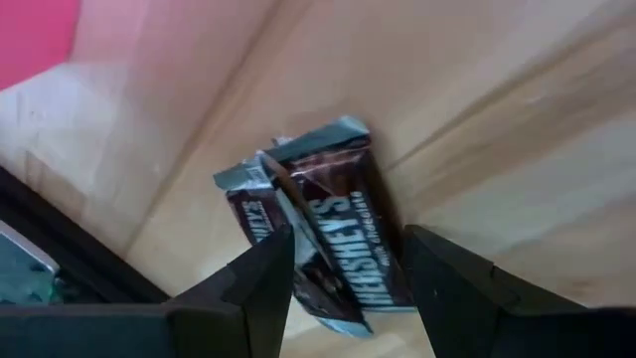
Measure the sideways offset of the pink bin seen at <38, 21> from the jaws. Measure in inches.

3.9 inches to the left to line up with the pink bin seen at <38, 21>.

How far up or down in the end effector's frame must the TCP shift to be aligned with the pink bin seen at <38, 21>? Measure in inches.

The gripper's vertical error to the pink bin seen at <38, 21>, expressed in its own frame, is 2.7 inches up.

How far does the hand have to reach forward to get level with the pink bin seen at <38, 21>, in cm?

Around 1.5 centimeters forward.

